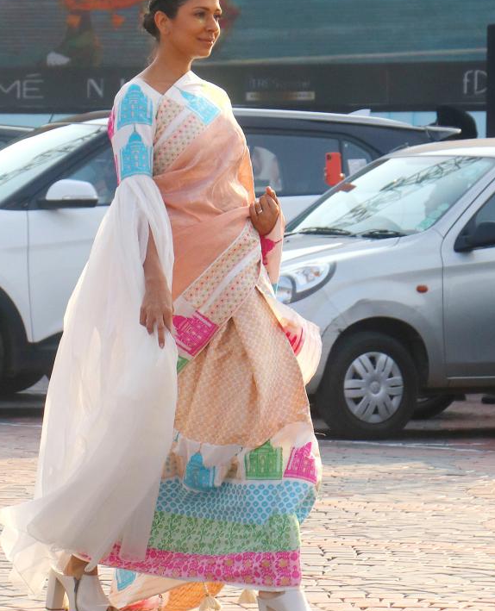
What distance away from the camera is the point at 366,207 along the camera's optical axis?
708 inches

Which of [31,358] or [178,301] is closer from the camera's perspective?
[178,301]

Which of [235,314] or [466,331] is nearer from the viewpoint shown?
[235,314]

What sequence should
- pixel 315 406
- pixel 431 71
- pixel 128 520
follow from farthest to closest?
pixel 431 71 > pixel 315 406 > pixel 128 520

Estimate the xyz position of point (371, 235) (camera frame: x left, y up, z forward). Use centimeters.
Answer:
(-72, 41, 1750)

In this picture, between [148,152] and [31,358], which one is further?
[31,358]

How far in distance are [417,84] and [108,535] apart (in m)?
44.8

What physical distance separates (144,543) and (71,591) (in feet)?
1.50

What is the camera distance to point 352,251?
1710 cm

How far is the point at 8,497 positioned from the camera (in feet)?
40.8

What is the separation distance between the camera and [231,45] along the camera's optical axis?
5556 cm

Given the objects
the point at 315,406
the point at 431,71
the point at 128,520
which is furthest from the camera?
the point at 431,71

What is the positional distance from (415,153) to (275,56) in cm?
3694

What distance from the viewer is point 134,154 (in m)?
8.27

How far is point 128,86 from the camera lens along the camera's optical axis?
8.37 m

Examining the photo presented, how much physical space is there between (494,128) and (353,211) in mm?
8995

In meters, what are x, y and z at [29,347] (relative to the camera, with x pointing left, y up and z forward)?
(1.31, -0.25, 17.97)

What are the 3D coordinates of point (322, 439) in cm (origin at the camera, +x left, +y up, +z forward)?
(-43, -76, 1695)

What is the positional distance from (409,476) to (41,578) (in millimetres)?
5762

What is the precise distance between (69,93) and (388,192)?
38.7m

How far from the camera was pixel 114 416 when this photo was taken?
26.5ft

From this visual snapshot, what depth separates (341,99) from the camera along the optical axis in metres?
52.7

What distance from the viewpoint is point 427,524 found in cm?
1155
